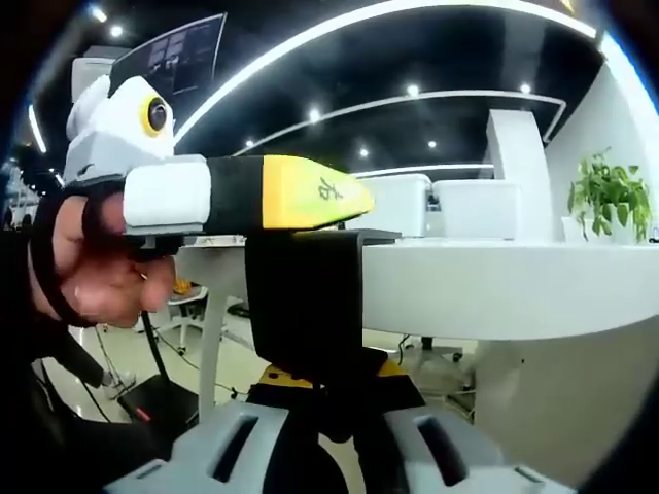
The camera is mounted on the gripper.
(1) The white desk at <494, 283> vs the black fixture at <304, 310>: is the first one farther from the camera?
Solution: No
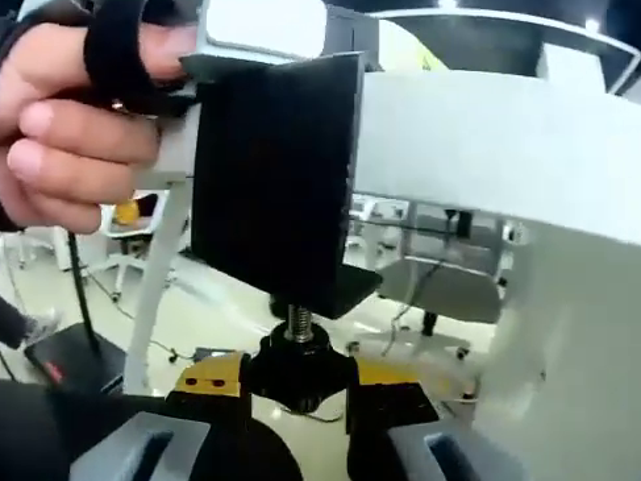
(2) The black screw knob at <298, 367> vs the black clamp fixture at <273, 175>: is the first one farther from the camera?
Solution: Yes
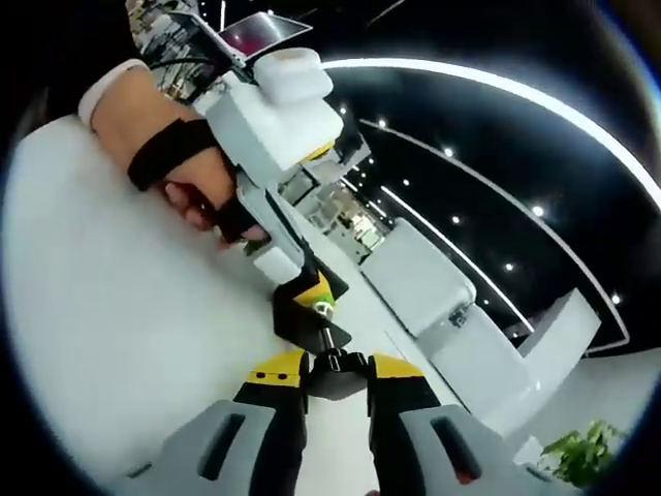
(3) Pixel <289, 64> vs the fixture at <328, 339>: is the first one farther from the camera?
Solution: No
